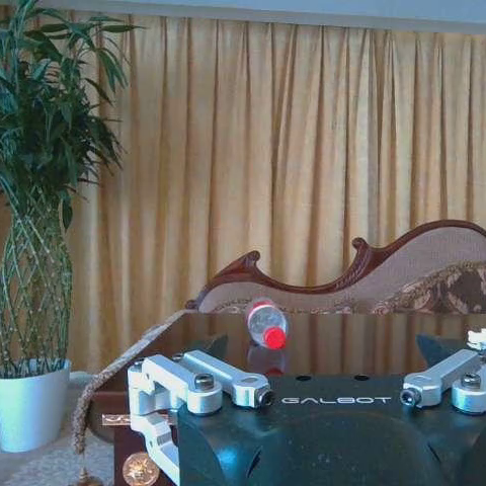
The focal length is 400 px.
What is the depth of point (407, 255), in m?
2.111
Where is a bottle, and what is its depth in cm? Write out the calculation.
Location: (266, 321)
Endpoints: (247, 323), (287, 323)
Span in the image = 287 - 247 = 40 px
Real span: about 6.6 cm
Distance = focal length * real span / span in the image = 400 * 6.6 / 40 = 66.0 cm
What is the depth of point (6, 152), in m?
1.706
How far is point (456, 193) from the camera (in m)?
2.720
